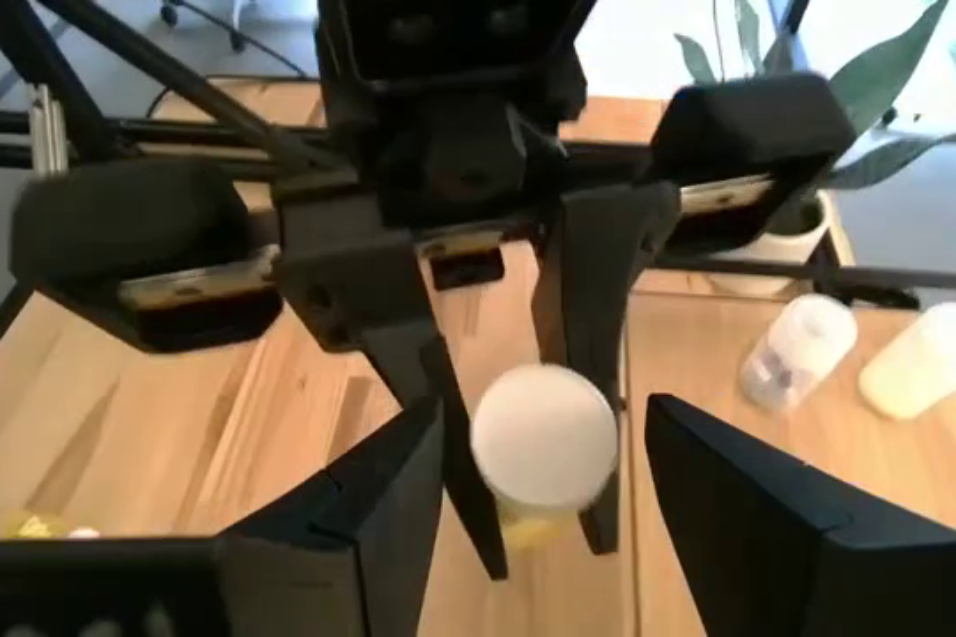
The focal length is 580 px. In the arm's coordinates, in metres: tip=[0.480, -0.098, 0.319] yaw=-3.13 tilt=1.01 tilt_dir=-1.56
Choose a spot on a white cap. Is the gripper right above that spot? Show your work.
White cap: at (546, 430)
Where the gripper would land: (555, 417)
Error right in the picture ~ -0.002 m
Error up in the picture ~ -0.006 m
Picture right, in the arm's axes = (cos(yaw), sin(yaw)) = (cos(-3.13), sin(-3.13)) = (-1.000, -0.012)
Picture up, in the arm's axes = (-sin(yaw), cos(yaw)) = (0.012, -1.000)
Move = error right * picture right + error up * picture up = -0.002 * (-1.000, -0.012) + (-0.006) * (0.012, -1.000) = (0.002, 0.006) m
Target = tip + move = (0.480, -0.098) + (0.002, 0.006) = (0.482, -0.092) m
Length of the move = sqrt(0.002**2 + 0.006**2) = 0.006 m
Lined up (within 0.02 m)? 0.006 < 0.02, so yes
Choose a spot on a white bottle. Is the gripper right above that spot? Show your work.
White bottle: at (946, 345)
Where the gripper would land: (555, 417)
Error right in the picture ~ 0.191 m
Error up in the picture ~ 0.096 m
Picture right, in the arm's axes = (cos(yaw), sin(yaw)) = (cos(-3.13), sin(-3.13)) = (-1.000, -0.012)
Picture up, in the arm's axes = (-sin(yaw), cos(yaw)) = (0.012, -1.000)
Move = error right * picture right + error up * picture up = 0.191 * (-1.000, -0.012) + 0.096 * (0.012, -1.000) = (-0.190, -0.098) m
Target = tip + move = (0.480, -0.098) + (-0.190, -0.098) = (0.290, -0.196) m
Length of the move = sqrt((-0.190)**2 + (-0.098)**2) = 0.214 m
Lined up (within 0.02 m)? 0.214 >= 0.02, so no
